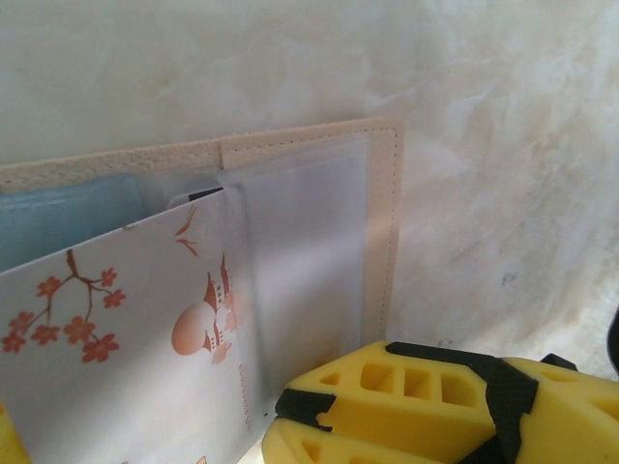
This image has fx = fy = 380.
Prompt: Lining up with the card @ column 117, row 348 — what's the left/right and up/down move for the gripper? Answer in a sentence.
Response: Go 38 mm to the left and 18 mm up.

